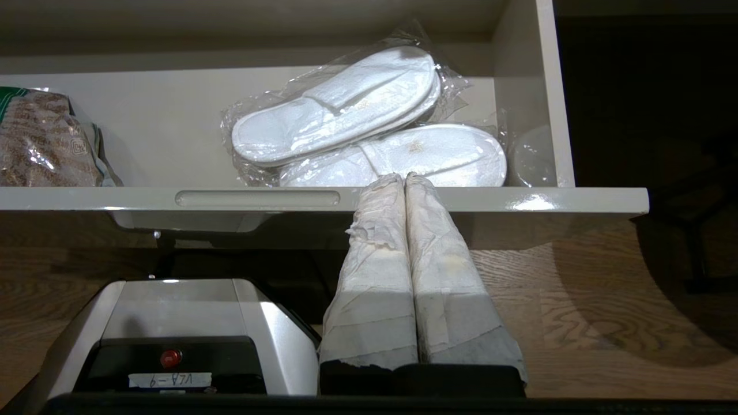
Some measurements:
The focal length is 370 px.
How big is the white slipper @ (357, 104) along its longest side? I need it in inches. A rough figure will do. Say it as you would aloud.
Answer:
Ten inches
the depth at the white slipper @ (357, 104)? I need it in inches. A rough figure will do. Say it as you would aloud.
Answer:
Eighteen inches
